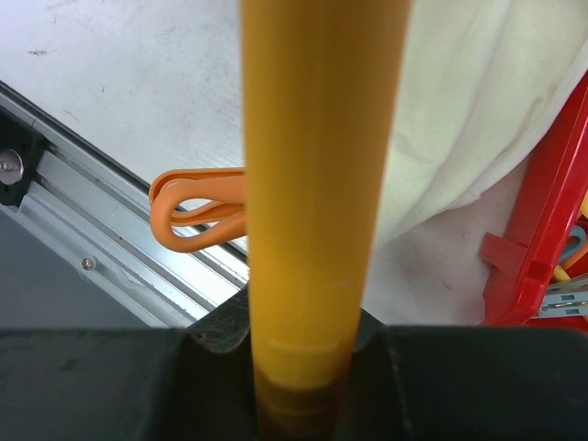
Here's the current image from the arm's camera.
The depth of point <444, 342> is 34 millimetres.
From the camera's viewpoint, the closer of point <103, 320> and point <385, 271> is point <385, 271>.
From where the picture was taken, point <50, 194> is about 298 millimetres away.
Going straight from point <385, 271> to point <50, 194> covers 275 millimetres.
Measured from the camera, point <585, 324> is 182 millimetres away.
